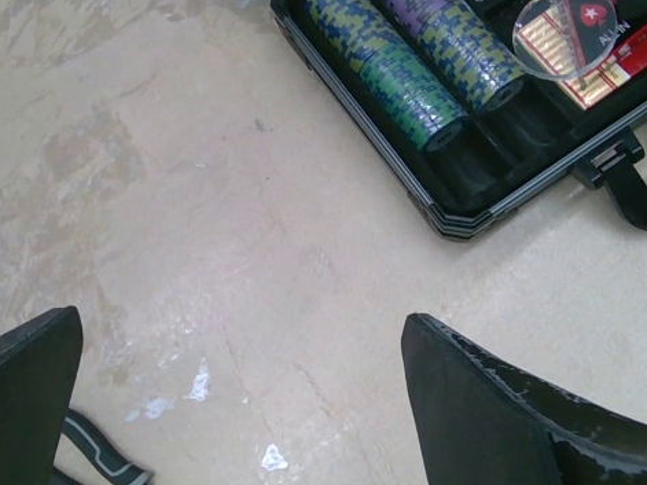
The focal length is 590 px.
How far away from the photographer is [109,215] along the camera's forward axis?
1.472 feet

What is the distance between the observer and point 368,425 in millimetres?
389

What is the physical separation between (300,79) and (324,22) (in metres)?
0.05

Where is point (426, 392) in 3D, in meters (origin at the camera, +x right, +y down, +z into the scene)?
(0.021, 0.032, 0.129)

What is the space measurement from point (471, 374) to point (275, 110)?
1.193ft

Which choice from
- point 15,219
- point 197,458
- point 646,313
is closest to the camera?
point 646,313

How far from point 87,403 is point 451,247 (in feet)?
0.93

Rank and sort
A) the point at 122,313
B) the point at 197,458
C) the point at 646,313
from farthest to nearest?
the point at 122,313, the point at 197,458, the point at 646,313

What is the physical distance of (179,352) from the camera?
41.9 cm

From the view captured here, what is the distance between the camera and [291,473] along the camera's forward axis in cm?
39.2

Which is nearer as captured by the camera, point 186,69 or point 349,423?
point 349,423

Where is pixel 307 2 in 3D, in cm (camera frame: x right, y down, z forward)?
(-1.2, -16.6, 40.5)

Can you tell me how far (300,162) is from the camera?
1.407 feet

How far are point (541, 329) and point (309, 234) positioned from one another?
6.33 inches

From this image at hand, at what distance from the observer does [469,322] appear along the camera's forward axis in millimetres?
390

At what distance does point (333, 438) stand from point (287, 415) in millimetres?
33

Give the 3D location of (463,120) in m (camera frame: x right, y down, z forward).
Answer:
(0.087, -0.077, 0.378)

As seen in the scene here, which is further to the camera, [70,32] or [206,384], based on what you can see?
[70,32]

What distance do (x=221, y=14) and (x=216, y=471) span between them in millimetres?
343

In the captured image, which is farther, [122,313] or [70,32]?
[70,32]

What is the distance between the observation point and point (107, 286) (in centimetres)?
43.8

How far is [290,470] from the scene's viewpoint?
392 mm

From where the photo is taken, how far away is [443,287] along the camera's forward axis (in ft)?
1.30
